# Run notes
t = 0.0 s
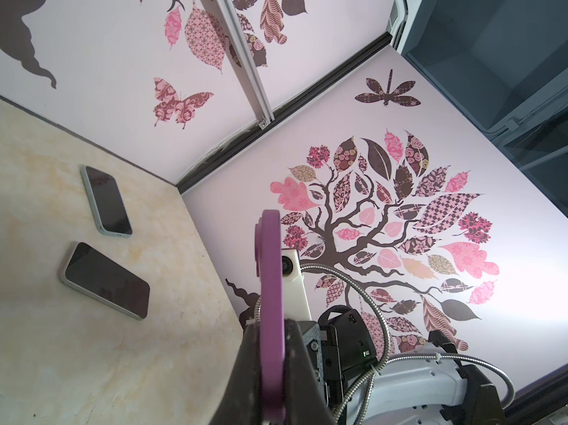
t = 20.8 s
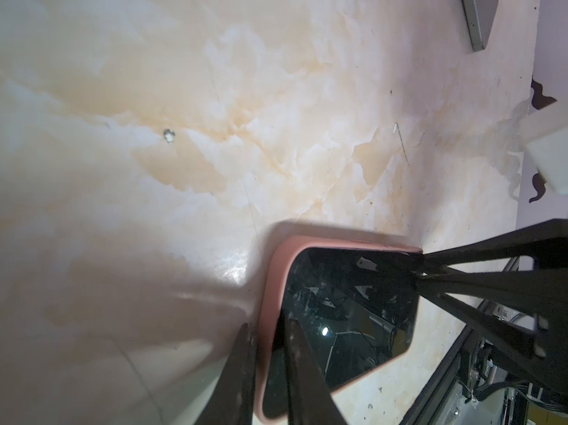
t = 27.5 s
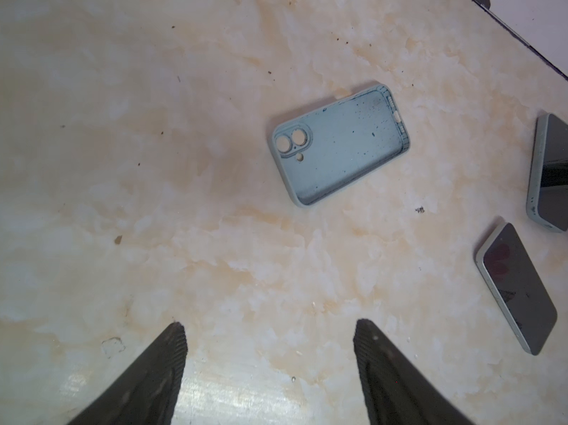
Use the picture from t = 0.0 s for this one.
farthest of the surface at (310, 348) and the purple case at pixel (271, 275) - The surface at (310, 348).
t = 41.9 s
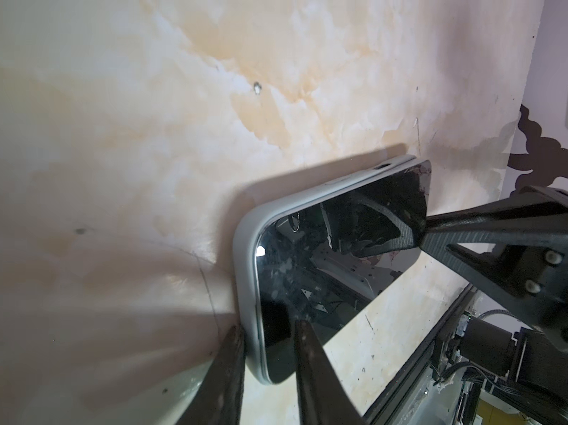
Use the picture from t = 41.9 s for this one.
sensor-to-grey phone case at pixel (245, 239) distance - 82 mm.
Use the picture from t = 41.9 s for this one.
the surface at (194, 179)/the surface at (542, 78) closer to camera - The surface at (194, 179).
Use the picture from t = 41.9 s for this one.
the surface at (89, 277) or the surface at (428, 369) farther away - The surface at (428, 369).
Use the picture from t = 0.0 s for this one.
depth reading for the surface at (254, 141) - 893 mm.
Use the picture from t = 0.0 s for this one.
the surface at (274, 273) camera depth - 84 mm.
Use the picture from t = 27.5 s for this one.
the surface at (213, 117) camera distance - 196 mm.
